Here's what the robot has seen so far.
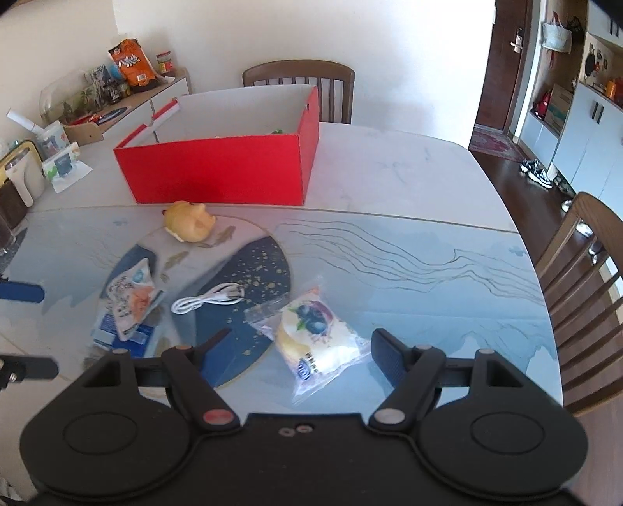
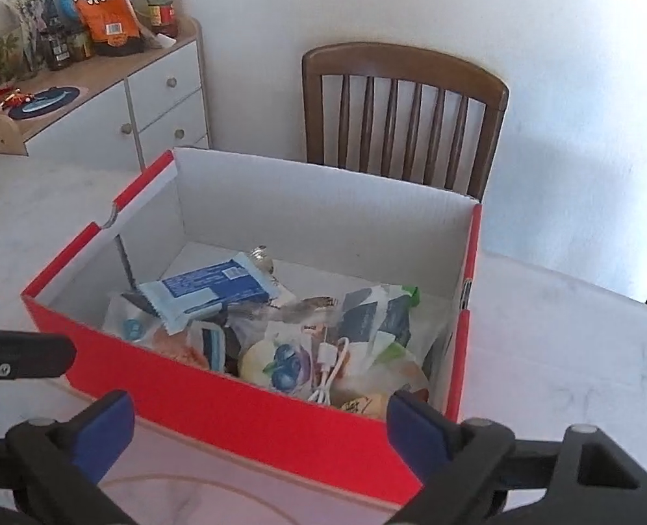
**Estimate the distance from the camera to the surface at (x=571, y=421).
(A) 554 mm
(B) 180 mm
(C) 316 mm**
(C)

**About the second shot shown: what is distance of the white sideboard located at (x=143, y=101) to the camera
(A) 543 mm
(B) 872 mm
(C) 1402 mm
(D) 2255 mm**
(B)

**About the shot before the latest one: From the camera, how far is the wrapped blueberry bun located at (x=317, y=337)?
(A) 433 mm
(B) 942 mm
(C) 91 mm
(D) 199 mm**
(D)

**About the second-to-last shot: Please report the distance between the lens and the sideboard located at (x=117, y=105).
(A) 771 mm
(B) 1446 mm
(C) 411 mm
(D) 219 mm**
(A)

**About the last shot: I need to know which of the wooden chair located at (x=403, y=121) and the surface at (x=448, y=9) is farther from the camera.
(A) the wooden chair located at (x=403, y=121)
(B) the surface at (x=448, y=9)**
(A)

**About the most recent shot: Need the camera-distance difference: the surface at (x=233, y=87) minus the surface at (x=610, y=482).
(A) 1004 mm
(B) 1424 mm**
(A)

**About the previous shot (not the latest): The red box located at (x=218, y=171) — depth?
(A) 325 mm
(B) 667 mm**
(A)

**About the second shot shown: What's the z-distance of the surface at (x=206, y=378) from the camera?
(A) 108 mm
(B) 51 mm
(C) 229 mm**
(C)

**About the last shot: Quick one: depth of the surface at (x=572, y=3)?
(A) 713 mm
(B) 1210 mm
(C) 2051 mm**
(A)

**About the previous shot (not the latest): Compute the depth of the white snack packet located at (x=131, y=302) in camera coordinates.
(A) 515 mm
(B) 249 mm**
(B)

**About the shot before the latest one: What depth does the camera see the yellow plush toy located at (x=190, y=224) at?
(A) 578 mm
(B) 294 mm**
(B)

